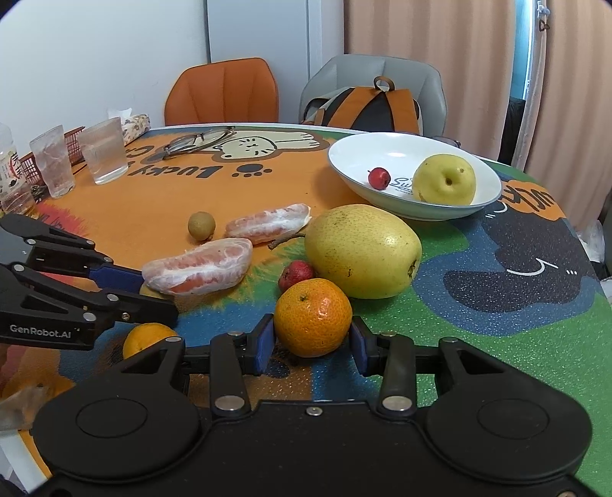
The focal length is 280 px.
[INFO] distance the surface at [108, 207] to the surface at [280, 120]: 93.1 cm
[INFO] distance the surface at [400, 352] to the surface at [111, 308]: 14.0 cm
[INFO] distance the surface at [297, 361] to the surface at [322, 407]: 10.8 cm
